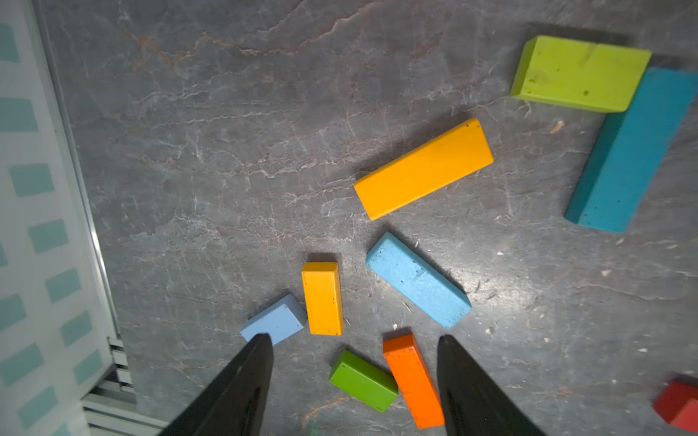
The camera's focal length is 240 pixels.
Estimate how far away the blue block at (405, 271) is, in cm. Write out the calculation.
Physical size ≈ 8.8 cm
Opposite edges: (374, 246), (462, 317)
Apparent size = √((462 - 374)² + (317 - 246)²) = 113 px
Distance = focal length · physical size / apparent size = 240 · 8.8 / 113 = 18.7 cm
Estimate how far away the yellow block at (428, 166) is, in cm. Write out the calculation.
Physical size ≈ 8.9 cm
Opposite edges: (360, 200), (485, 139)
Apparent size = √((485 - 360)² + (200 - 139)²) = 139 px
Distance = focal length · physical size / apparent size = 240 · 8.9 / 139 = 15.4 cm
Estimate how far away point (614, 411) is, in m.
0.213
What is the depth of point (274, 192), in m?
0.201
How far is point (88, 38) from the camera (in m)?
0.186
